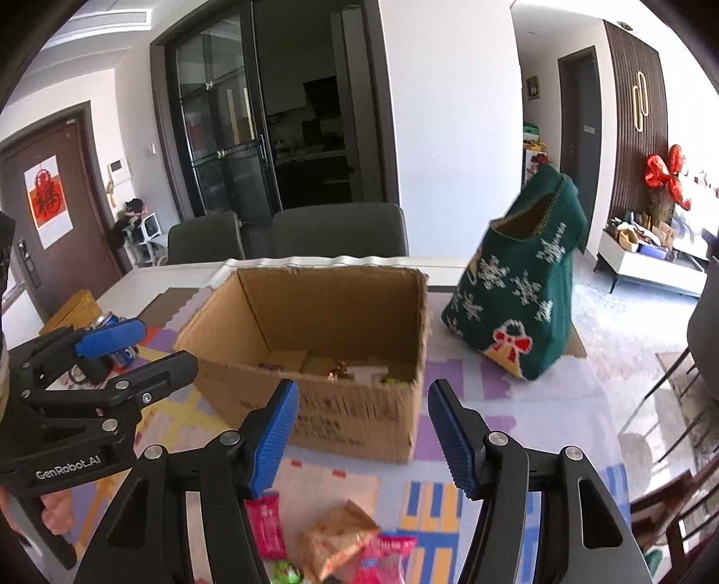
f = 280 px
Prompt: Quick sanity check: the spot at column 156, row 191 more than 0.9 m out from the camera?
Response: yes

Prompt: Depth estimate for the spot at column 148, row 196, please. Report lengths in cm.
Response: It's 155.6 cm away.

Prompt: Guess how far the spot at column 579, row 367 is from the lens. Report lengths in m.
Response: About 0.316 m.

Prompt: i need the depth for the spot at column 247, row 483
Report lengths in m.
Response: The spot at column 247, row 483 sits about 0.061 m away.

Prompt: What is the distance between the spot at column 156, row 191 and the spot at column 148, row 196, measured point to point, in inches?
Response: Estimated: 4.6 in.

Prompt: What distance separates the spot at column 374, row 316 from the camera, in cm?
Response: It's about 32.6 cm away.

